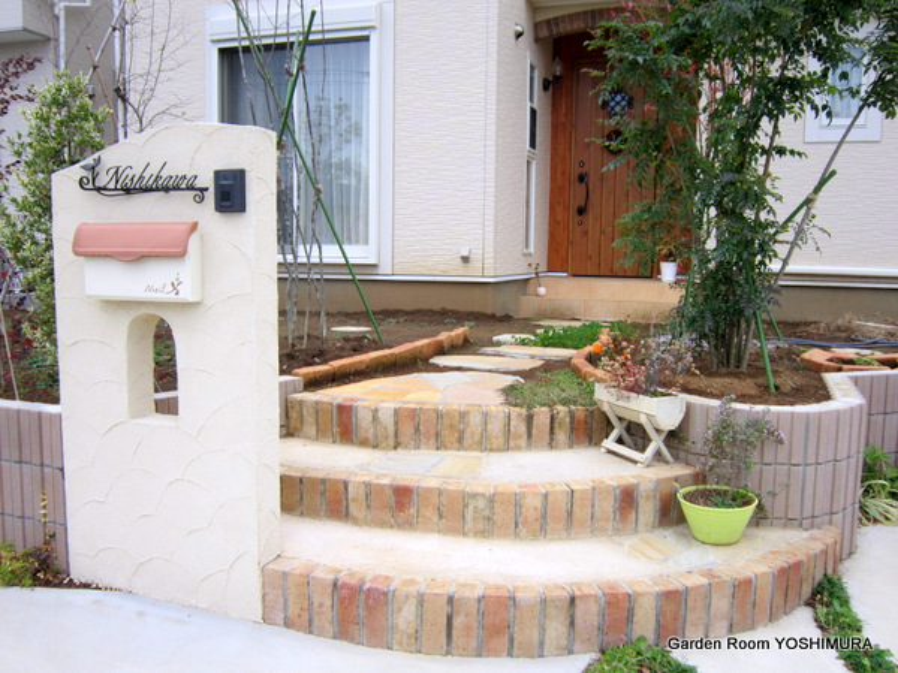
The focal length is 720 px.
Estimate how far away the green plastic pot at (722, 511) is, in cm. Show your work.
Edges: (677, 501), (758, 501)
Actual size ≈ 31.5 cm
Size in the image = 758 − 677 = 81 px
Depth = focal length × actual size / size in the image = 720 × 31.5 / 81 = 280.0 cm
